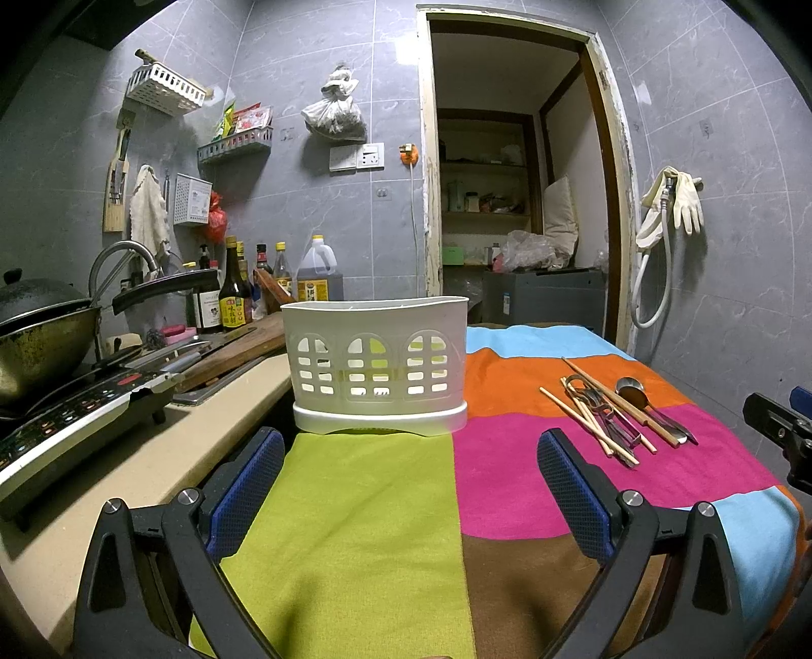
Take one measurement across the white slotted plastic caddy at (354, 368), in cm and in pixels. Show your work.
Real size ~ 17.4 cm
Edges: (290, 370), (464, 365)
Size in the image = sqrt((464 - 290)**2 + (370 - 365)**2) = 174 px
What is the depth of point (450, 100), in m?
1.77
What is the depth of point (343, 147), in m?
0.82
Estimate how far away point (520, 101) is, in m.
1.69
